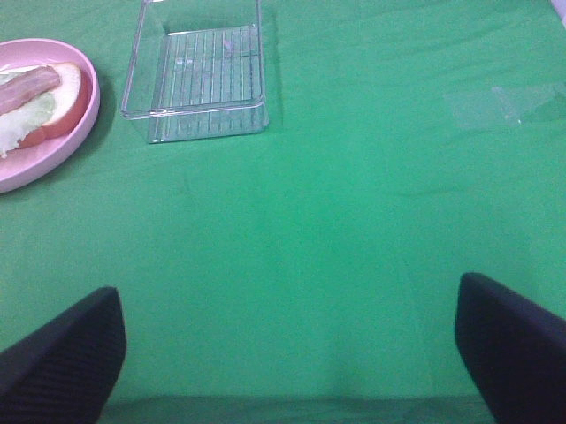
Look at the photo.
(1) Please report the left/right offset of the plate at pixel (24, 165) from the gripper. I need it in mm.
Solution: Roughly 239 mm left for the plate at pixel (24, 165).
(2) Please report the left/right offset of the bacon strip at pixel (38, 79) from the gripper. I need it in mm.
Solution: Roughly 240 mm left for the bacon strip at pixel (38, 79).
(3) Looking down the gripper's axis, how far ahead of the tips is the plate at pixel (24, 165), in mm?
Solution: 311 mm along the approach axis.
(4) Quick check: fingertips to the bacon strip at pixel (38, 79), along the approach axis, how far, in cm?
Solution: 36.9 cm from the fingertips.
